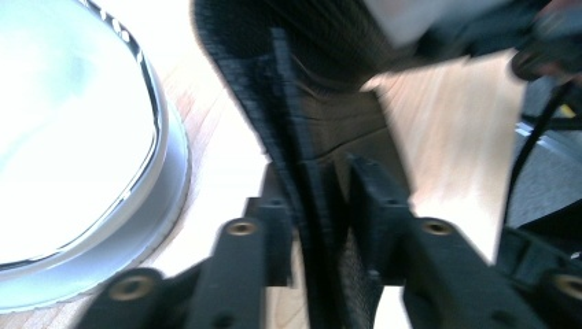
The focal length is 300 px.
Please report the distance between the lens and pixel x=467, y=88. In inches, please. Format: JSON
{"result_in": 11.5}

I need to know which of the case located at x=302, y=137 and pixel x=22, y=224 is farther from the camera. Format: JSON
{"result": "pixel x=22, y=224"}

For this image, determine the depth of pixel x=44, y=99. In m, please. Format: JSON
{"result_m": 0.174}

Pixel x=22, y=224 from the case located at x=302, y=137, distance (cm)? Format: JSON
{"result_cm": 17.4}

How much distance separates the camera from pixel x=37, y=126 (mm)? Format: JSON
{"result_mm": 180}

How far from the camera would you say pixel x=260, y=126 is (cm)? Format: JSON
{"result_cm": 9.1}

